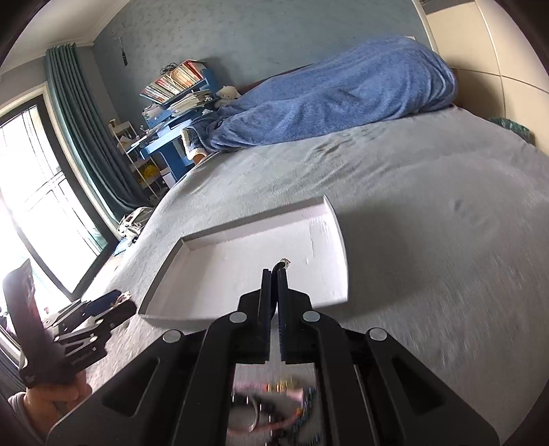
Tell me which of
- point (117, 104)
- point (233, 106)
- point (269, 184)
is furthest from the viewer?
point (117, 104)

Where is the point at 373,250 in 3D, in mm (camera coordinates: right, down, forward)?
(128, 33, 244)

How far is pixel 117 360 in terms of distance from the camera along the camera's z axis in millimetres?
224

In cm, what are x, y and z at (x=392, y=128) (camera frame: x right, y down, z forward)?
(40.7, -32.8, 57.6)

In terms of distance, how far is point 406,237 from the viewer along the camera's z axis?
235mm

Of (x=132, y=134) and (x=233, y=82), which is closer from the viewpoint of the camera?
(x=233, y=82)

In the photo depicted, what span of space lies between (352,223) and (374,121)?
2.122 ft

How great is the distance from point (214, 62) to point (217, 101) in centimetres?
39.8

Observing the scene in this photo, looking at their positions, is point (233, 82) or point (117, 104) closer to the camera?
point (233, 82)

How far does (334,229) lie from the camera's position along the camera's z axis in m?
0.284

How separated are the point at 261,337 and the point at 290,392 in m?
0.134

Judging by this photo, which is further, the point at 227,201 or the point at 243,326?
the point at 227,201

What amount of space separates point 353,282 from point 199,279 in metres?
0.238

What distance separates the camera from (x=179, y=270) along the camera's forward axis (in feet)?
1.193

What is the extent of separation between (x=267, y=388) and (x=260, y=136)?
3.144 feet

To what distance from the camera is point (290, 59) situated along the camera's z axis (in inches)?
50.36

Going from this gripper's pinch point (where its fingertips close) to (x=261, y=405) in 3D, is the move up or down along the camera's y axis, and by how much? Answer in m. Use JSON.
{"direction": "down", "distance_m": 0.124}

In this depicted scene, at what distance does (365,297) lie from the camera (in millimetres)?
198

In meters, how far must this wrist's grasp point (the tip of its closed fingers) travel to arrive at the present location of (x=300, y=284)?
0.126

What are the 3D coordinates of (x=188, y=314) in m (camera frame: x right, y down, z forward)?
(-0.121, 0.129, 0.269)

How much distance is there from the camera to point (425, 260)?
0.641 feet

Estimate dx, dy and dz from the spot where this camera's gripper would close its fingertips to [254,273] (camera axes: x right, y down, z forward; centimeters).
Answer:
(-2.7, 3.2, 16.3)

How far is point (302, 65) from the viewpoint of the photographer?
1295mm

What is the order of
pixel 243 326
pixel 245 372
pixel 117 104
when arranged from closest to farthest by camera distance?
pixel 243 326
pixel 245 372
pixel 117 104

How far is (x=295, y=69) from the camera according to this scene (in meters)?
1.325

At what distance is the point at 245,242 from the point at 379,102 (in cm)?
77.4

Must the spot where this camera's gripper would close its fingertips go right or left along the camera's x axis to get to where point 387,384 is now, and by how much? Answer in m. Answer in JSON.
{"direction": "right", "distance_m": 0.033}
